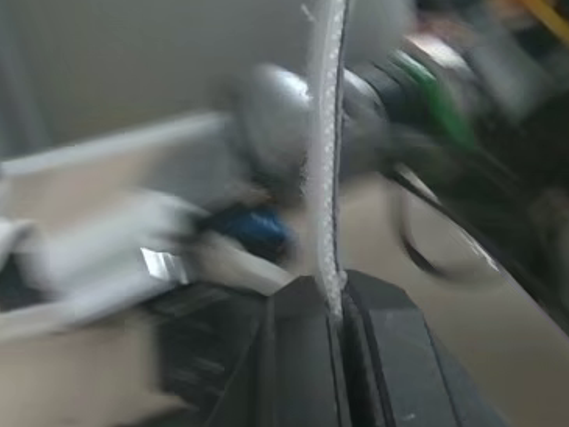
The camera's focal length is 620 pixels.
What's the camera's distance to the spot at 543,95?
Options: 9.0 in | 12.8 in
12.8 in
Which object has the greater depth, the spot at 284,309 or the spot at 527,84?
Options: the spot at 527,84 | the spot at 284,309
the spot at 527,84
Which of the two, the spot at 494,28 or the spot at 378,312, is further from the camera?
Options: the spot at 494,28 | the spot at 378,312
the spot at 494,28
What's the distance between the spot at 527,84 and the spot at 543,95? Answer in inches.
0.4 in.
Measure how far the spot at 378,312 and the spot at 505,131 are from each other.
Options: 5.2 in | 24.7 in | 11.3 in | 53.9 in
11.3 in
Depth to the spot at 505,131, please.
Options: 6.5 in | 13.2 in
13.2 in
